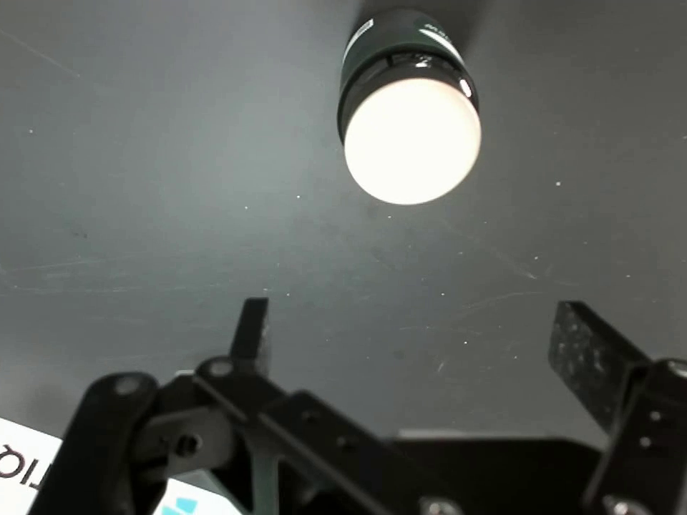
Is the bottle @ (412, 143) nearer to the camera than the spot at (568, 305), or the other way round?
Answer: The nearer one is the spot at (568, 305).
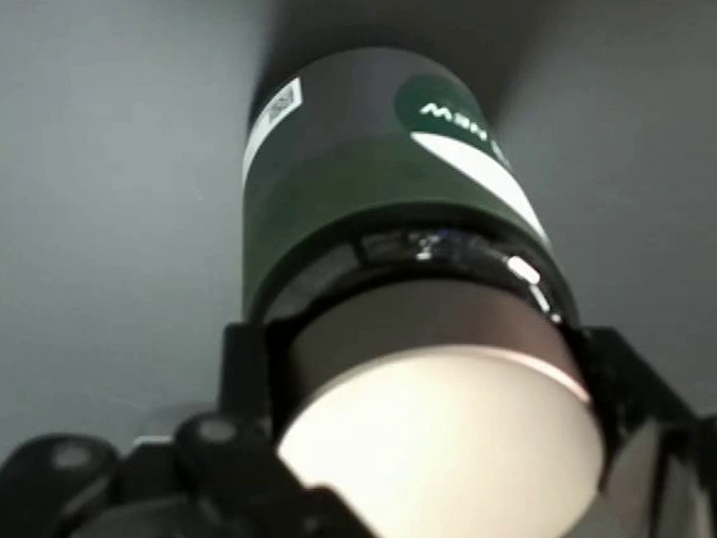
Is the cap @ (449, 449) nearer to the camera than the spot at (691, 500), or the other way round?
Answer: The nearer one is the spot at (691, 500).
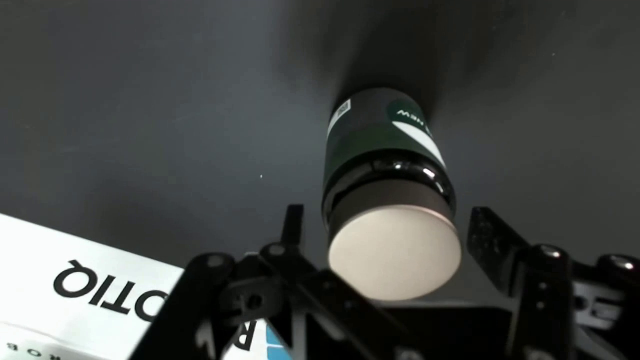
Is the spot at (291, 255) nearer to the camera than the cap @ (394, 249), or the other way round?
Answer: The nearer one is the spot at (291, 255).
